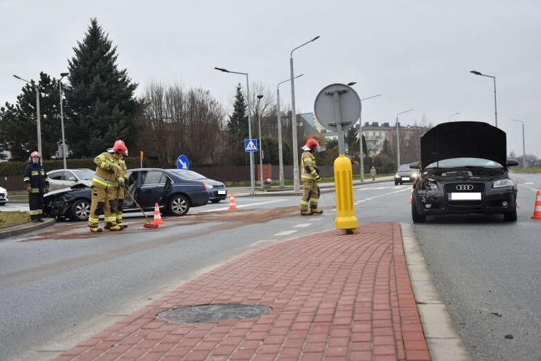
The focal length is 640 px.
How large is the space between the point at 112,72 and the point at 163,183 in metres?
42.6

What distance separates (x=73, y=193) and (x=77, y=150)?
133 feet

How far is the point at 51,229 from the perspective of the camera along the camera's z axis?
15.5 metres

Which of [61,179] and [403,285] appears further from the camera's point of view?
[61,179]

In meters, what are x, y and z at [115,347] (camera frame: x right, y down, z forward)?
(-1.01, 1.09, 4.18)

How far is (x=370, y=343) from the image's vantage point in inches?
156

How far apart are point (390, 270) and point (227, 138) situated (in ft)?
179

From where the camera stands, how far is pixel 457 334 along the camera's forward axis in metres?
4.25

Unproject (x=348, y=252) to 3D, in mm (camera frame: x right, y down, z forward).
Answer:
(1008, 928, 8242)

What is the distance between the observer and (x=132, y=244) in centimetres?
1095

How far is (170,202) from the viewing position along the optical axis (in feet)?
59.7

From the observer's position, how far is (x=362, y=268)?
6859 millimetres

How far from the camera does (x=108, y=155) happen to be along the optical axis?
1373 cm

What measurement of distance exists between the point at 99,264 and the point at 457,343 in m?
5.80

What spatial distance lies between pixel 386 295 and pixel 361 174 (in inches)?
1899

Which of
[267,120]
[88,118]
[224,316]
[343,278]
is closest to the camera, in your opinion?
[224,316]

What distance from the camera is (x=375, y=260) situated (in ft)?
24.4

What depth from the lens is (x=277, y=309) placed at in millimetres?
5051

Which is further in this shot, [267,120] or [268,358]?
[267,120]

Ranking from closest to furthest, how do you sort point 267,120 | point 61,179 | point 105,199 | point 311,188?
point 105,199
point 311,188
point 61,179
point 267,120

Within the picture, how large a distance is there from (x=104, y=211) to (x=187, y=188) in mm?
4576

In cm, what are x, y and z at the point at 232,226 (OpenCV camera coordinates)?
(-83, 100, 1400)

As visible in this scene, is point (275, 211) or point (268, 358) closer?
point (268, 358)
